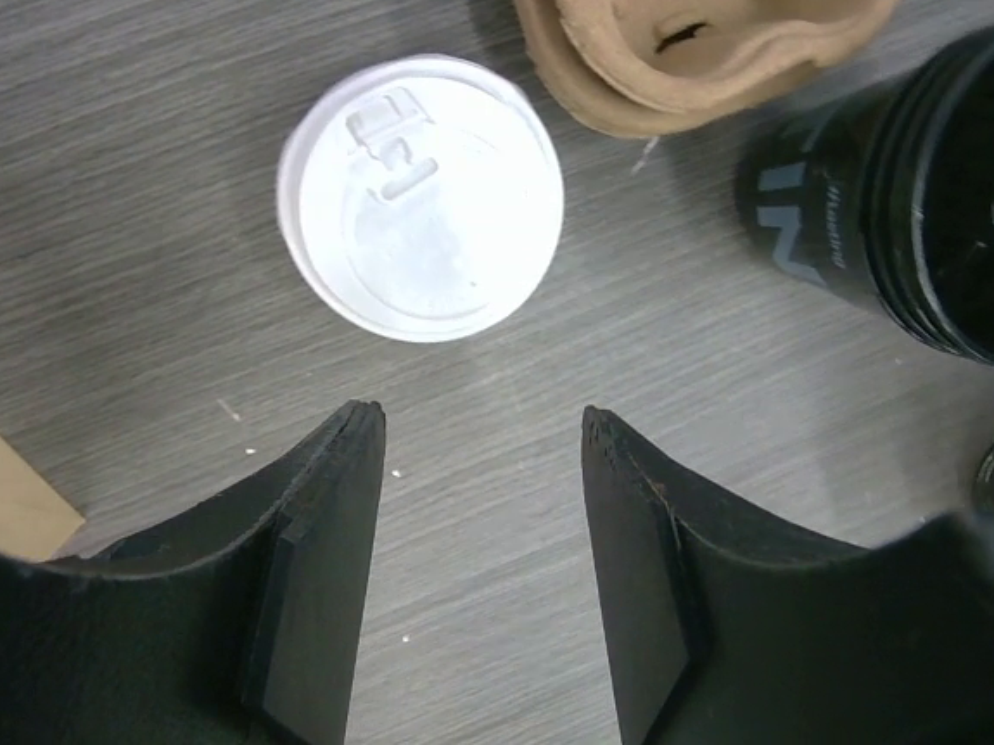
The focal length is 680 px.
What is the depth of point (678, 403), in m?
0.280
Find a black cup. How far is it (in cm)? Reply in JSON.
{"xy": [899, 199], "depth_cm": 16.4}
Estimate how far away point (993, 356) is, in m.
0.169
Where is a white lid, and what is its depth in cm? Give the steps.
Pixel: (422, 184)
Edges: (376, 66), (466, 335)
Size in the image = sqrt((466 - 376)**2 + (335 - 66)**2) = 284 px
Actual size ~ 8.7 cm
Depth = focal length * actual size / size in the image = 680 * 8.7 / 284 = 20.8 cm
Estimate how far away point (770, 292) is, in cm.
27.7
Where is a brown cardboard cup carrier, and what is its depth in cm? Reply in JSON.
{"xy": [664, 23], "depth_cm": 21.5}
